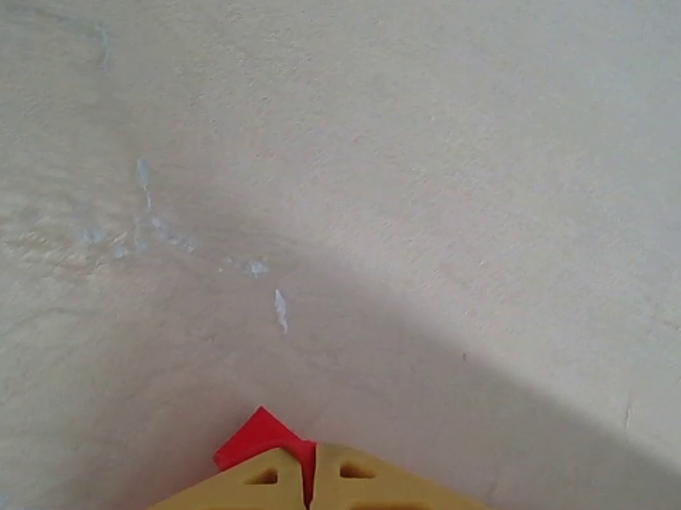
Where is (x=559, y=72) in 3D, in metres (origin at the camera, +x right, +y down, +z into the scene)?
(0.098, -0.082, 0.256)

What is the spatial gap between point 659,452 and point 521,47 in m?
0.19

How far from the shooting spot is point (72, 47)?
0.18m

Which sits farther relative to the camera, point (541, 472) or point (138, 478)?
point (541, 472)

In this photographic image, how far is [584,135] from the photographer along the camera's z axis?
0.843ft

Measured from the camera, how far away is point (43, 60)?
0.17 metres

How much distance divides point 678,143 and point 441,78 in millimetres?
133

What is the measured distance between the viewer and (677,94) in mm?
283

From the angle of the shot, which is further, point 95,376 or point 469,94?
point 469,94

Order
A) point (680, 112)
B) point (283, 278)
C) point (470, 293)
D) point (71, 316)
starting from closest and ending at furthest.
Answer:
point (71, 316) → point (283, 278) → point (470, 293) → point (680, 112)

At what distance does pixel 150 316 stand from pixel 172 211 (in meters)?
0.04

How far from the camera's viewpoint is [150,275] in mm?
179

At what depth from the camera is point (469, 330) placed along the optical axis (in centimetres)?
22.3

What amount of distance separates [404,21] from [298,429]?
165 mm

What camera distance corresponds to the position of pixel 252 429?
0.18 m

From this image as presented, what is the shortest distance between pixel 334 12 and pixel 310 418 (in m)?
0.15

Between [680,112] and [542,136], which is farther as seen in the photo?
[680,112]

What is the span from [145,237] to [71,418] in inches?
2.44

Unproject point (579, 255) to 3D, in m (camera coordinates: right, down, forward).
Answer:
(0.104, 0.000, 0.249)

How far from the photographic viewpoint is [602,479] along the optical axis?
24.0 cm

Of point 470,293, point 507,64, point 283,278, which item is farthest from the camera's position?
point 507,64

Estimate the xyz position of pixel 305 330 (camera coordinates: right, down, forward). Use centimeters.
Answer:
(-1.3, 2.7, 19.7)

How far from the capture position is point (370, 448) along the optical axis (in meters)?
0.20
